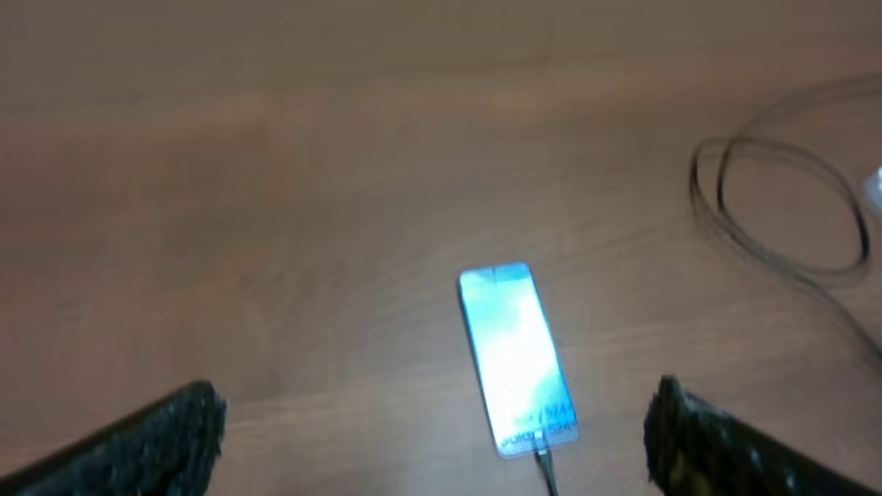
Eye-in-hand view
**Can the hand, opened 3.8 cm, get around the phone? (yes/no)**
no

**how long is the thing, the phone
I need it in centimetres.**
That's around 17.1 cm.

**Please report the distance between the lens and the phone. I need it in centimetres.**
Estimated at 39.4 cm.

